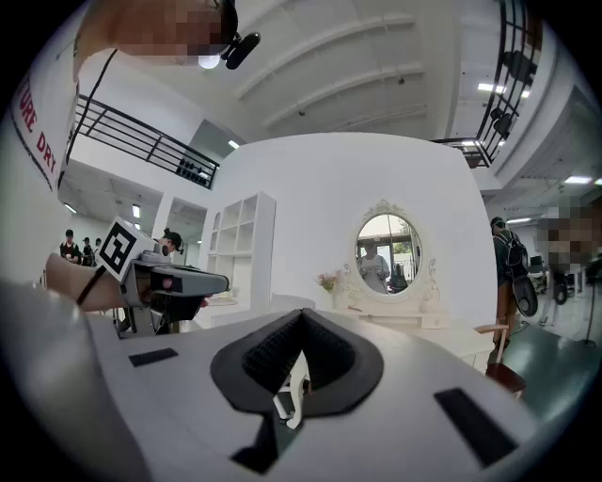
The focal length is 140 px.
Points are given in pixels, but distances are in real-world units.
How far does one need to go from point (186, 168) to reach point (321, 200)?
140.34 inches

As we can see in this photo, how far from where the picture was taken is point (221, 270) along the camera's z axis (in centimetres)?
158.9

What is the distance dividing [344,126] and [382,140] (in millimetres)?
4169

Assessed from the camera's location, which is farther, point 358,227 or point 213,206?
point 213,206

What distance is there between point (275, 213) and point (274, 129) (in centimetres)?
458.6

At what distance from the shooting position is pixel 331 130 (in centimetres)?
415.7

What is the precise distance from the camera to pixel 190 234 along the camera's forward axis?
364.7 centimetres

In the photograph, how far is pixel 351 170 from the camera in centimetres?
117.5

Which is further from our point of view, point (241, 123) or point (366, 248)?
point (241, 123)

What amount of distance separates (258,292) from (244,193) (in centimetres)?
153.2

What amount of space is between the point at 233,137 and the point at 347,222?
5103 millimetres

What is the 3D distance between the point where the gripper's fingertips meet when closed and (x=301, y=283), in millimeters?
1150

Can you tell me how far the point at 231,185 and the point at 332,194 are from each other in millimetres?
2030

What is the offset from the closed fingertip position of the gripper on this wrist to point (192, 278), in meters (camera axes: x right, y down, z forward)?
(-0.134, -0.004, 0.045)

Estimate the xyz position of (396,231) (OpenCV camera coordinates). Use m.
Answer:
(0.674, -0.060, 0.910)

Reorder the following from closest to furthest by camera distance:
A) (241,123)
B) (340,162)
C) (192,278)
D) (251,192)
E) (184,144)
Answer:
(192,278) < (340,162) < (251,192) < (184,144) < (241,123)

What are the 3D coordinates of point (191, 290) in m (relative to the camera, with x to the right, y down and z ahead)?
(-0.143, 0.066, 0.150)

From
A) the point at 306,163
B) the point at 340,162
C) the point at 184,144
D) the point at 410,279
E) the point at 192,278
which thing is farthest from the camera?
the point at 184,144

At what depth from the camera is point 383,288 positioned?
2.865ft

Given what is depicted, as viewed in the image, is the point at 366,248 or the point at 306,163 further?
the point at 306,163

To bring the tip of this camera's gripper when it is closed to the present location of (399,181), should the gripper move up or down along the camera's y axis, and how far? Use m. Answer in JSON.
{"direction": "up", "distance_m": 0.505}

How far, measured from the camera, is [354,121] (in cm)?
377.3

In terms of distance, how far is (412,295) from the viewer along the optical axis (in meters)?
0.747

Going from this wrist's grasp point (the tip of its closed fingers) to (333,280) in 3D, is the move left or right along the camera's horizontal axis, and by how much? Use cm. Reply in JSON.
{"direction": "right", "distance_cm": 22.5}

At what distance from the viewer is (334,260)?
3.580 ft

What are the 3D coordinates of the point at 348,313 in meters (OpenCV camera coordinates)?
(0.319, 0.509, 0.895)

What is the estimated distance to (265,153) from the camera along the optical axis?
202.4 cm
